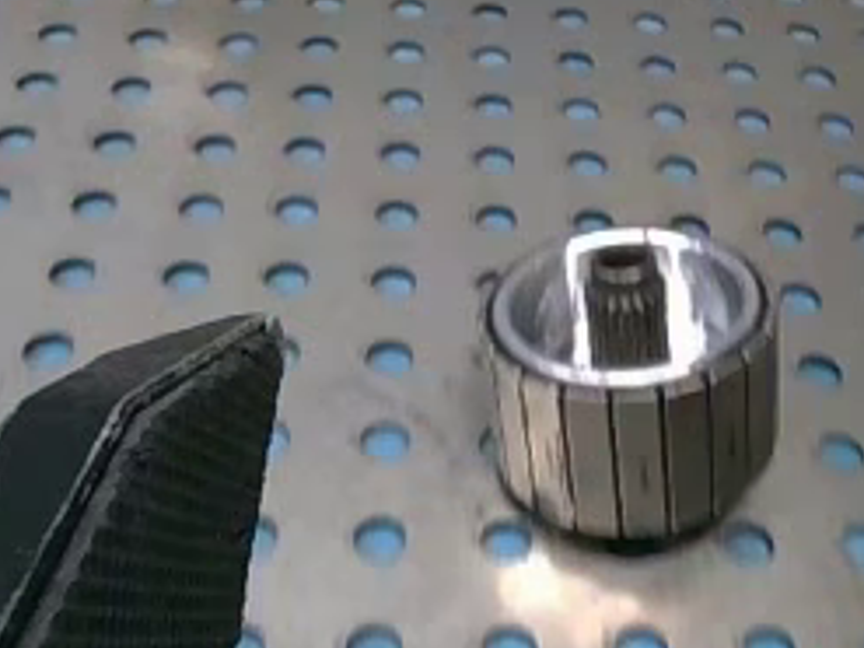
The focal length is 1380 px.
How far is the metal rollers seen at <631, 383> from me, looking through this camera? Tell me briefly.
Maybe 15.1 centimeters.
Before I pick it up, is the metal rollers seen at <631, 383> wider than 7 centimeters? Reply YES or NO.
NO
